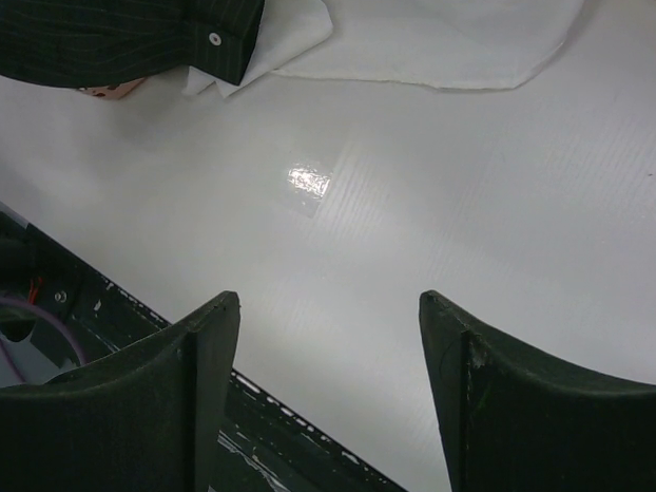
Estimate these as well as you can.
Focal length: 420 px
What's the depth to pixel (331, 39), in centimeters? ~38.3 cm
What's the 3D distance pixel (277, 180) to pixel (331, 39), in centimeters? ~13.8 cm
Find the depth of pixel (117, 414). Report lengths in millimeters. ~65 mm
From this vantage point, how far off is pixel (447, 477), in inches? ~12.7 in
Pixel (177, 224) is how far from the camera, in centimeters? ~44.5 cm
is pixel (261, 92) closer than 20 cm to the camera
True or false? false
